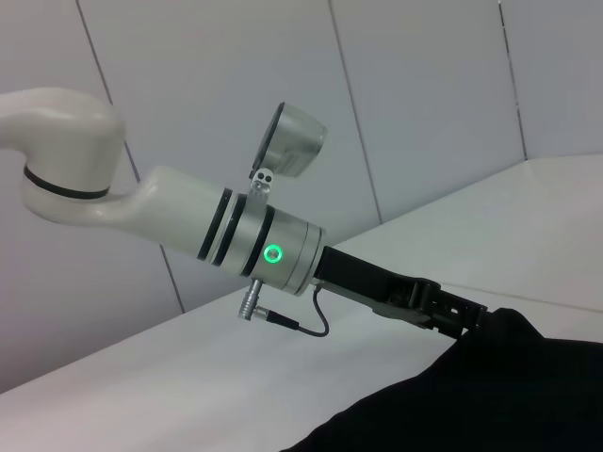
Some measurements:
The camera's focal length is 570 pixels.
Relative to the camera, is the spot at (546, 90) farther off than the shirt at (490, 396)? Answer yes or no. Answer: Yes
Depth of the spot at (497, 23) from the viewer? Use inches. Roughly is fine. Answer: 45 in
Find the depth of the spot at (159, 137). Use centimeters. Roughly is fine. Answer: 88 cm
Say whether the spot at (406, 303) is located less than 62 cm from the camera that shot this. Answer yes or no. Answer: Yes
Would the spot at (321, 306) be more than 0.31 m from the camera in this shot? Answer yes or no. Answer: Yes
